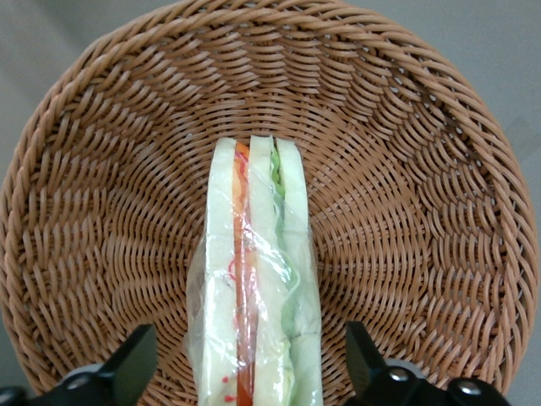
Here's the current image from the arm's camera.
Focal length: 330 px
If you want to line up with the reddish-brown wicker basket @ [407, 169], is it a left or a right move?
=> Right.
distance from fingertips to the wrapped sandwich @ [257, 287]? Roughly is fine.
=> 3 cm.
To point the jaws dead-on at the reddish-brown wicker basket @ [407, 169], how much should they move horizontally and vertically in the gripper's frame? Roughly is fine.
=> Right by 10 cm; up by 7 cm.
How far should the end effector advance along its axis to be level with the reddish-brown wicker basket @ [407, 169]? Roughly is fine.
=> 5 cm.
